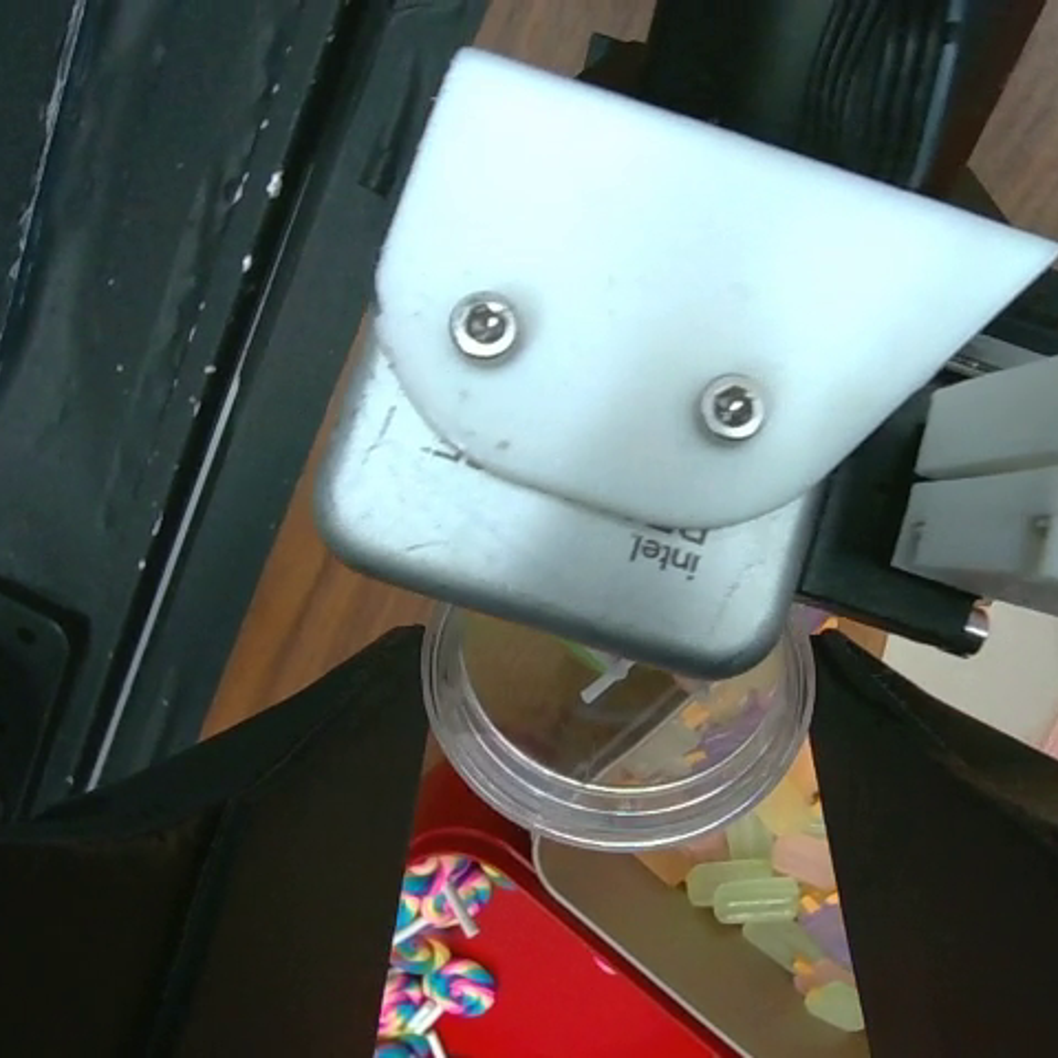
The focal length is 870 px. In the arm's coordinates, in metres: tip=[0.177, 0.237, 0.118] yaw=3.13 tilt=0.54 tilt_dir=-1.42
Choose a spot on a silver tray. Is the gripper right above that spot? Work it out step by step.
Silver tray: pixel (653, 904)
Where the gripper would land: (659, 478)
Gap right in the picture ≈ 0.001 m
Gap up in the picture ≈ -0.126 m
Picture right, in the arm's axes = (cos(yaw), sin(yaw)) = (cos(3.13), sin(3.13)) = (-1.000, 0.012)
Picture up, in the arm's axes = (-sin(yaw), cos(yaw)) = (-0.012, -1.000)
Move = gap right * picture right + gap up * picture up = 0.001 * (-1.000, 0.012) + (-0.126) * (-0.012, -1.000) = (0.001, 0.126) m
Goal = tip + move = (0.177, 0.237) + (0.001, 0.126) = (0.178, 0.363) m
Distance to move = sqrt(0.001^2 + 0.126^2) = 0.126 m
Lined up (within 0.02 m)? 0.126 >= 0.02, so no
